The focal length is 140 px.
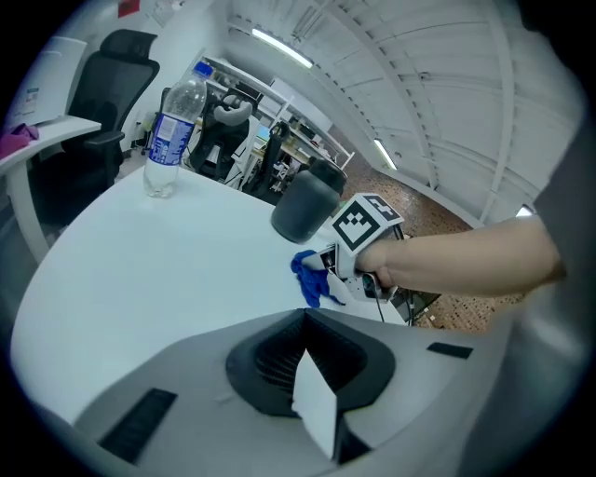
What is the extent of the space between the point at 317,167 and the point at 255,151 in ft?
6.417

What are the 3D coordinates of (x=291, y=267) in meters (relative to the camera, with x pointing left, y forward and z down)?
(0.019, 0.284, 0.066)

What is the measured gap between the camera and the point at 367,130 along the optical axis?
289.5 centimetres

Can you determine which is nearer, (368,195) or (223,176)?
(368,195)

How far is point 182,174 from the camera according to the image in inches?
11.09

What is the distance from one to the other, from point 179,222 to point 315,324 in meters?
0.246

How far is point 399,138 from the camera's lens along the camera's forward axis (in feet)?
8.000

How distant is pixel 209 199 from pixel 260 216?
0.136 meters

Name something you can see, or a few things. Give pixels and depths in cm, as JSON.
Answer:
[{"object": "cube", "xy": [369, 220], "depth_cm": 16.8}]

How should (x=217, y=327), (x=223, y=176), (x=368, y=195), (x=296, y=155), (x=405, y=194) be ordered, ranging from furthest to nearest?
(x=405, y=194) > (x=296, y=155) > (x=223, y=176) > (x=368, y=195) > (x=217, y=327)

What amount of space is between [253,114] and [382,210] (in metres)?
1.431

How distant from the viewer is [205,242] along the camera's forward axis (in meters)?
0.197

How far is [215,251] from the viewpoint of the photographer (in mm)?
200

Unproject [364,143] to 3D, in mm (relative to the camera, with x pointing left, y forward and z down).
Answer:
(-1869, 3445, -2713)

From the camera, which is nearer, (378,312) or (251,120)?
(378,312)

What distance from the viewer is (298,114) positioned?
2521 mm

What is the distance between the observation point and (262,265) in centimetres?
24.2

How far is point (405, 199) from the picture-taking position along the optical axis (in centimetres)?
328.6
